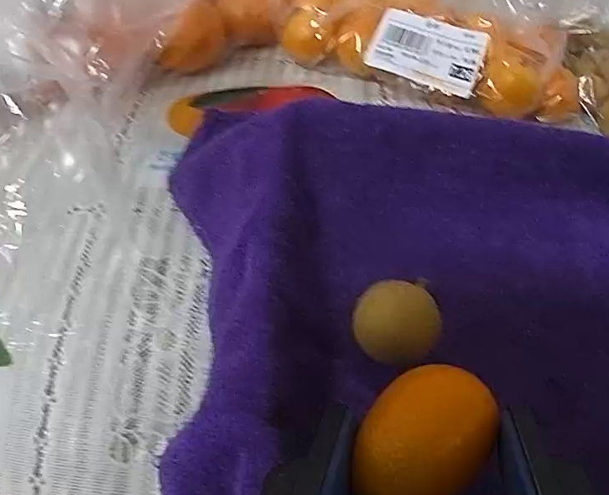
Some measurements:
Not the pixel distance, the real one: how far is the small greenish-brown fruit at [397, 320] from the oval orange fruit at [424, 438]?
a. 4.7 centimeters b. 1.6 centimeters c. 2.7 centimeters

a

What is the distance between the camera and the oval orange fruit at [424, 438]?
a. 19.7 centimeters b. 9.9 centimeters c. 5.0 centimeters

b

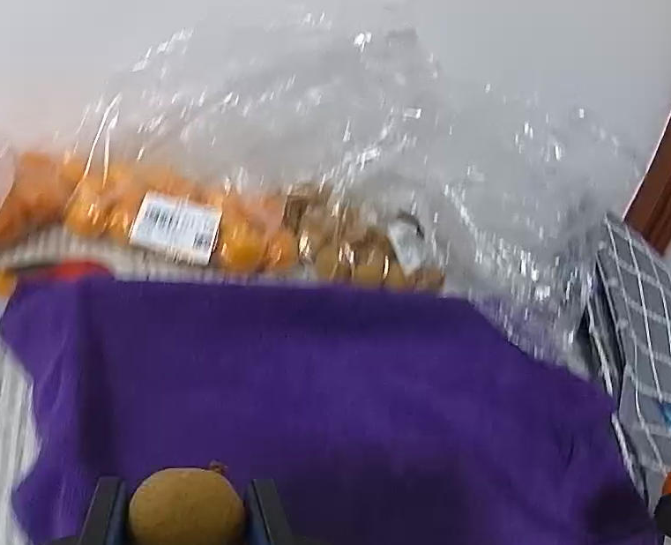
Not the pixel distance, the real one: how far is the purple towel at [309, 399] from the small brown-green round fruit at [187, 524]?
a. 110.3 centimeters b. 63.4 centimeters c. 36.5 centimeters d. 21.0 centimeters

d

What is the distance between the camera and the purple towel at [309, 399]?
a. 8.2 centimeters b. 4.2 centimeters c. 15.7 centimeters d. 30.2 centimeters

d

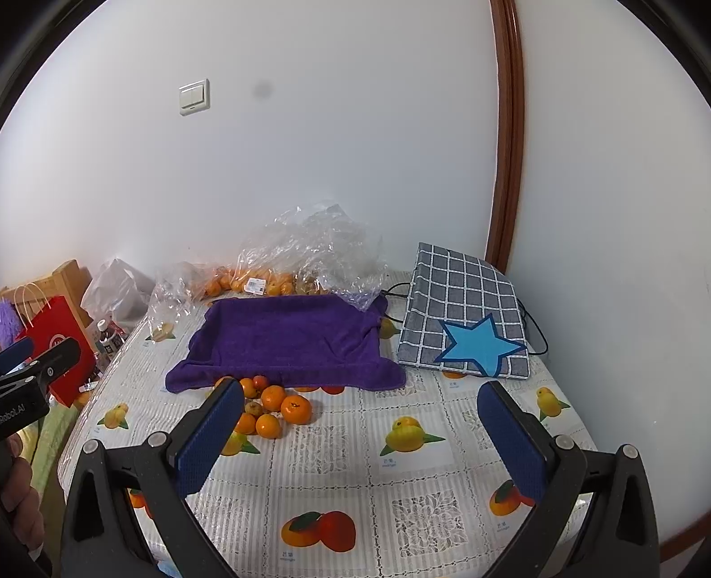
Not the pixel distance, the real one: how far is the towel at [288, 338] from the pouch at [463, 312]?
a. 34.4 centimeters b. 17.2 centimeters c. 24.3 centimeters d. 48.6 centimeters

a

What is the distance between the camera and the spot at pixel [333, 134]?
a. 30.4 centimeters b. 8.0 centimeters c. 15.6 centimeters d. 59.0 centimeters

d

